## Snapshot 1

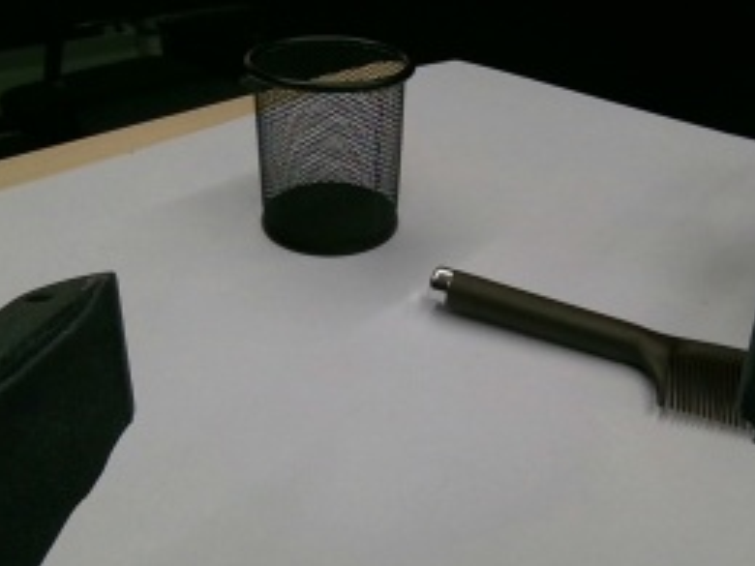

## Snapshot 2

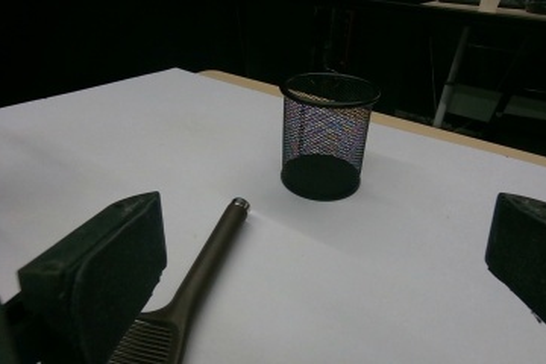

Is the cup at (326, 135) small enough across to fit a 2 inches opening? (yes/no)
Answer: No.
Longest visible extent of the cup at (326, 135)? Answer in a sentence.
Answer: It measures roughly 5.1 inches.
